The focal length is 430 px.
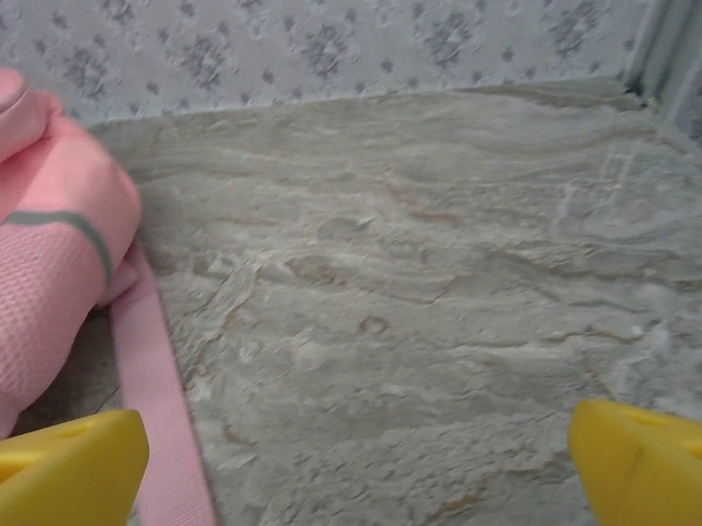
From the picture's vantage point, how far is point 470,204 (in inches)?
10.87

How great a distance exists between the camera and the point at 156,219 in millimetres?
291

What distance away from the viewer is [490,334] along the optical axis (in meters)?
0.20

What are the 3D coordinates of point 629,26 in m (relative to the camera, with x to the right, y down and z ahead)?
(0.256, -0.219, 0.392)

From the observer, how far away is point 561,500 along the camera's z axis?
0.502 feet

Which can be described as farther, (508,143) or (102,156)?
(508,143)

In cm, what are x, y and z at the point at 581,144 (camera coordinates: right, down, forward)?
(17.1, -8.9, 31.6)

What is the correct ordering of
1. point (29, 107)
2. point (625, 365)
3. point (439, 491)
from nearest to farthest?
1. point (439, 491)
2. point (625, 365)
3. point (29, 107)

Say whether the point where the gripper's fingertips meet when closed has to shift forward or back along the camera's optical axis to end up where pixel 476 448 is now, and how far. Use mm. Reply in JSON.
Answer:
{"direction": "forward", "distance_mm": 75}

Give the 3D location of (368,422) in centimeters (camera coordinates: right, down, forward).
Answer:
(0.7, 6.7, 18.0)

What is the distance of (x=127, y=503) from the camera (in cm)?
8.8

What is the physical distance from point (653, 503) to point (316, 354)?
15.1 cm

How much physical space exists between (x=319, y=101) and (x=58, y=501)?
1.307ft

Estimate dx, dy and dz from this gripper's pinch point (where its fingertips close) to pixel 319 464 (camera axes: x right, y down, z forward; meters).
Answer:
(-0.014, 0.044, 0.076)

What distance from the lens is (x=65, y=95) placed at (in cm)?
42.4

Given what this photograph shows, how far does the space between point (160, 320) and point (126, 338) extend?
0.060 feet

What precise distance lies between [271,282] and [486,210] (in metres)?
0.14

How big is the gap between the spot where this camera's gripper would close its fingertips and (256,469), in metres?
0.10

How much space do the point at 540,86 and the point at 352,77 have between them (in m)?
0.18

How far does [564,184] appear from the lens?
283mm

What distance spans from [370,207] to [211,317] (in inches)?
4.78

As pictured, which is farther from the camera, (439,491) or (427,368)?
(427,368)

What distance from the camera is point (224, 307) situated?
9.09 inches

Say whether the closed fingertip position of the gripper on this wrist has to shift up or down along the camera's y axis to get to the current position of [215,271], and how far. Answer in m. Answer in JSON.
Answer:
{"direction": "up", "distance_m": 0.031}

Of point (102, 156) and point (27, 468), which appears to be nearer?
point (27, 468)

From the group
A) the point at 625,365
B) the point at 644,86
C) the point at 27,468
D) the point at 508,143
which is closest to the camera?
the point at 27,468

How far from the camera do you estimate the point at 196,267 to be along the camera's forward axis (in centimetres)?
25.4
